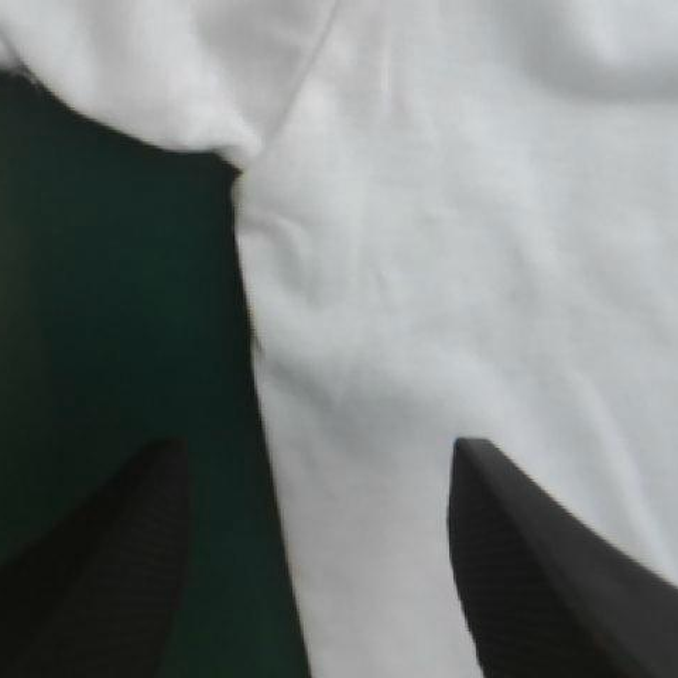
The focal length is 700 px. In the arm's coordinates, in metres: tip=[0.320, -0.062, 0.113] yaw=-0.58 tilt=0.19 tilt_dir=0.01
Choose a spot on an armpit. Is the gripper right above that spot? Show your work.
Armpit: pixel (242, 161)
Going straight down, the gripper lands at: (302, 421)
Offset right in the image ≈ -0.010 m
Offset up in the image ≈ 0.054 m
Image right, in the arm's axes = (cos(yaw), sin(yaw)) = (cos(-0.58), sin(-0.58)) = (0.836, -0.548)
Image up, in the arm's axes = (-sin(yaw), cos(yaw)) = (0.548, 0.836)
Move = offset right * image right + offset up * image up = -0.010 * (0.836, -0.548) + 0.054 * (0.548, 0.836) = (0.021, 0.051) m
New position = tip + move = (0.320, -0.062) + (0.021, 0.051) = (0.341, -0.011) m
Length of the move = sqrt(0.021^2 + 0.051^2) = 0.055 m
Lined up (within 0.02 m)? 0.055 >= 0.02, so no
